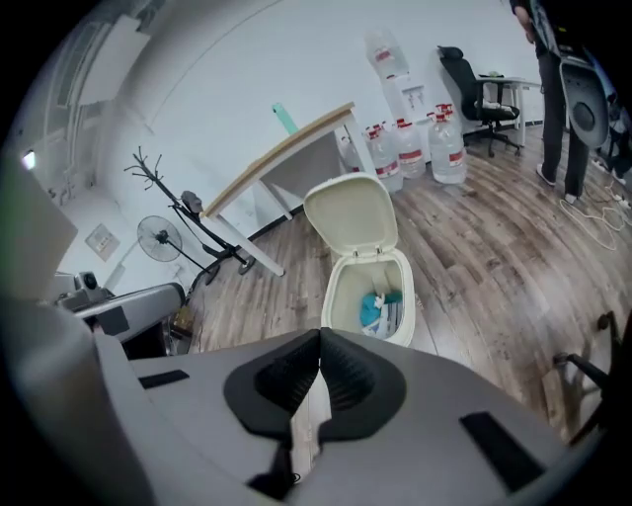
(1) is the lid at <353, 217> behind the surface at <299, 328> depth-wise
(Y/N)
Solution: N
